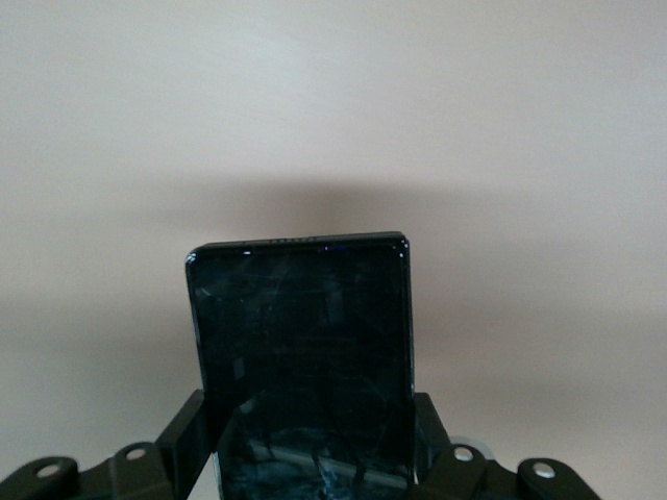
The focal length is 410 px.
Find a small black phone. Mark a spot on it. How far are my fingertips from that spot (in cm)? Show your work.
Where the fingertips would meet: at (311, 407), depth ≈ 16.4 cm
Small black phone: at (304, 322), depth ≈ 12.9 cm
Forward = object depth − fingertip depth = 12.9 − 16.4 = -3.5 cm
Right of the fingertips ≈ 0.0 cm
Down from the fingertips ≈ -4.1 cm
Total distance = √(forward² + right² + down²) = √((-3.5)² + 0.0² + (-4.1)²) = 5.4 cm
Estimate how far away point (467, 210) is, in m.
0.25
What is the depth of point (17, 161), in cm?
22.2
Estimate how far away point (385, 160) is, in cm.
23.9
